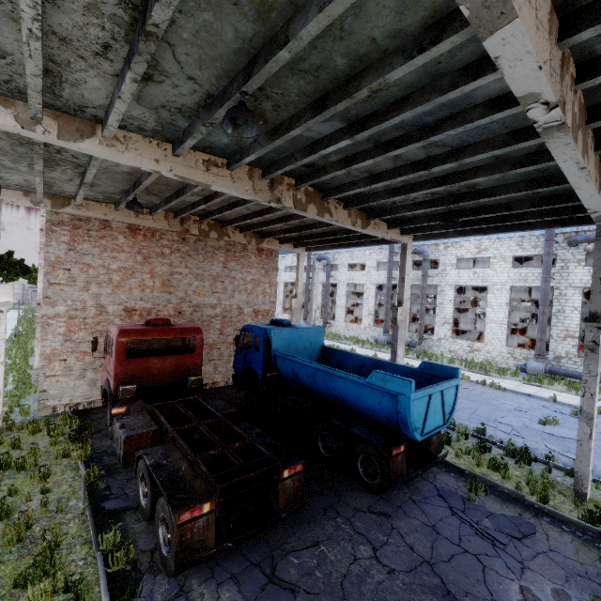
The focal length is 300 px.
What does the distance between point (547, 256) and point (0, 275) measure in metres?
80.2

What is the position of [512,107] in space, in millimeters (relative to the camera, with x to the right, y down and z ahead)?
(3245, -2958, 4605)

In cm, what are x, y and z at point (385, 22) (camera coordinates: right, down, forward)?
(96, -316, 341)

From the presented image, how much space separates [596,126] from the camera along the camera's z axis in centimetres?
479

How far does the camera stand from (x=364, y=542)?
639cm

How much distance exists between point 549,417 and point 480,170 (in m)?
12.6

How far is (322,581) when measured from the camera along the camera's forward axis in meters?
5.43

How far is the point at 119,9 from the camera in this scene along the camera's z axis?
3.27m

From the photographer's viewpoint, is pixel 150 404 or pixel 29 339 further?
pixel 29 339

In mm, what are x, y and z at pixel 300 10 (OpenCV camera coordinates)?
(-5, -3101, 3217)

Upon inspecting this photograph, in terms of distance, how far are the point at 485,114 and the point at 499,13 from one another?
284cm

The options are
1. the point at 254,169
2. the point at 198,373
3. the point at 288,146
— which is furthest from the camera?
the point at 198,373

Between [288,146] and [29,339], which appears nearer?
[288,146]

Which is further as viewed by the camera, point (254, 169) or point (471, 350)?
point (471, 350)

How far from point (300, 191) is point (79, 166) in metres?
5.89

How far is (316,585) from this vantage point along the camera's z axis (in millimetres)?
5340

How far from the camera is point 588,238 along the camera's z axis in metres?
20.8

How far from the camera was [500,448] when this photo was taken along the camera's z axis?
1092 centimetres

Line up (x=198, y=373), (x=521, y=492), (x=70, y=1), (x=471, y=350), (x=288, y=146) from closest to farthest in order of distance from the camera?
(x=70, y=1) < (x=288, y=146) < (x=521, y=492) < (x=198, y=373) < (x=471, y=350)

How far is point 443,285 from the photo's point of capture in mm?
29484

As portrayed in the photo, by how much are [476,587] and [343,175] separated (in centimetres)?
931

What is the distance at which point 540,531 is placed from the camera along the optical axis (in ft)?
23.0

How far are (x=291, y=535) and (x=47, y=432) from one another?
8.82 meters
